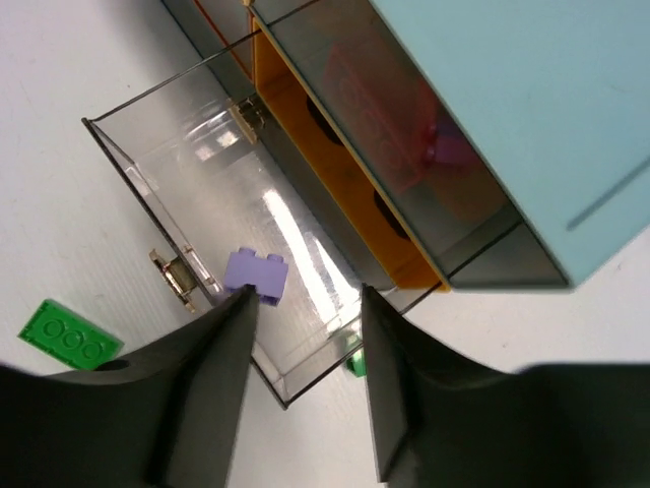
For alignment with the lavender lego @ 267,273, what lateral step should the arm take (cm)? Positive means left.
2.5
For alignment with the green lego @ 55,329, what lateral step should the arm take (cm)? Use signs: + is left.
19.5
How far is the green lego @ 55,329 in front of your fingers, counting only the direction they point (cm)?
5.6
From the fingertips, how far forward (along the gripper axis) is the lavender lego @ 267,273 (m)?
0.043
